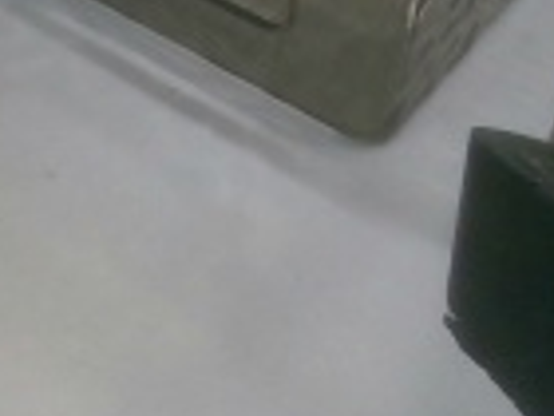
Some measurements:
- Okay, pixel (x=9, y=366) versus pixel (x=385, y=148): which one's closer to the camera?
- Pixel (x=9, y=366)
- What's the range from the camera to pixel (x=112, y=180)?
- 10.5in
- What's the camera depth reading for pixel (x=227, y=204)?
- 10.4in
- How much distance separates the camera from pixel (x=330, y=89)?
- 10.5in
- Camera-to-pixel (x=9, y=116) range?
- 11.0in
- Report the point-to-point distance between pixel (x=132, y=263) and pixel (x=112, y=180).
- 1.2in
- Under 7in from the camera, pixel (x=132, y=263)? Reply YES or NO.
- NO
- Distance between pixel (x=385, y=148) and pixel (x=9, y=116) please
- 4.9in
